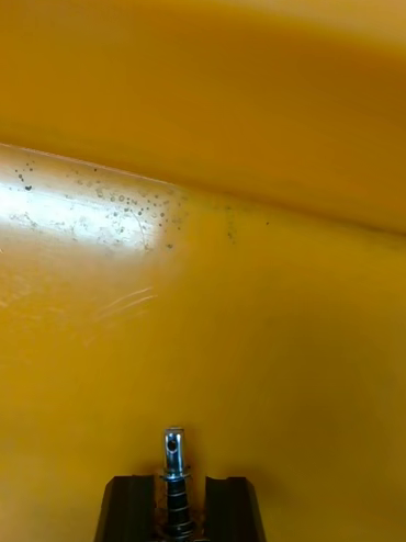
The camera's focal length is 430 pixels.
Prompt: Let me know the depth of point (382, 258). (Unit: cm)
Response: Somewhere near 11.2 cm.

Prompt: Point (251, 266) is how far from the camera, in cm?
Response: Maybe 11.0 cm.

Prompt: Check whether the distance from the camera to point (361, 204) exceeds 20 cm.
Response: nope

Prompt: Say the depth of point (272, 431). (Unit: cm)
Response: Maybe 10.9 cm.

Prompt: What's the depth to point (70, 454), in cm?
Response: The depth is 10.6 cm.

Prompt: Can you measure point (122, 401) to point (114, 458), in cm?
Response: Roughly 1.5 cm in a straight line.

